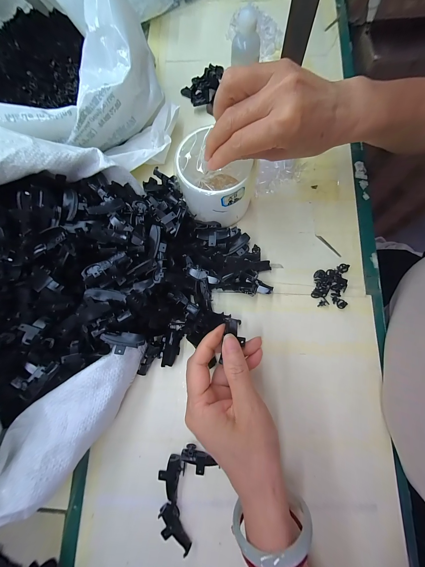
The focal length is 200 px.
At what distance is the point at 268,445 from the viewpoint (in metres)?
0.14

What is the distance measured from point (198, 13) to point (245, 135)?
1.339 feet

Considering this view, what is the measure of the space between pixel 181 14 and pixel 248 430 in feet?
2.05

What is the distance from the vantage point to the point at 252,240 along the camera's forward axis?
0.27 m

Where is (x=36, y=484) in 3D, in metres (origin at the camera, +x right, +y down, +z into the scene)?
(-0.143, 0.164, 0.166)

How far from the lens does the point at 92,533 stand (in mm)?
206

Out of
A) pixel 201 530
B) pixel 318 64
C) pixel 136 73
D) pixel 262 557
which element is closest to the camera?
pixel 262 557

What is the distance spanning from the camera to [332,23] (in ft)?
1.11

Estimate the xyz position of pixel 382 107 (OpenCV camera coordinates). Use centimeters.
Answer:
(15.1, -15.7, 18.1)

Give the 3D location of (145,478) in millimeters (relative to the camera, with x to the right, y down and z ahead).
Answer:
(-71, 206, 216)

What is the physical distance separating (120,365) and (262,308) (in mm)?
169

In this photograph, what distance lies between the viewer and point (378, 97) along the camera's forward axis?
0.593 feet

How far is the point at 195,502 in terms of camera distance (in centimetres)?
21.0

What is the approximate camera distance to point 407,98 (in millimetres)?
199

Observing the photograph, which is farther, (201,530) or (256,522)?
(201,530)

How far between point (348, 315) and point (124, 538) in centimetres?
33.1

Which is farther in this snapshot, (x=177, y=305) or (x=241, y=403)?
(x=177, y=305)

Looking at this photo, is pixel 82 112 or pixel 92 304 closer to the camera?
pixel 92 304

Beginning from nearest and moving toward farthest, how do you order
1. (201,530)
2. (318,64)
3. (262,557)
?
(262,557) → (201,530) → (318,64)

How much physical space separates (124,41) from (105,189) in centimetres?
14.9

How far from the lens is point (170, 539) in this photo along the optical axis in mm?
202

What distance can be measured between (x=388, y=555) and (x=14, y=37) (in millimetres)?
747

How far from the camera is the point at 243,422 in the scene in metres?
0.15
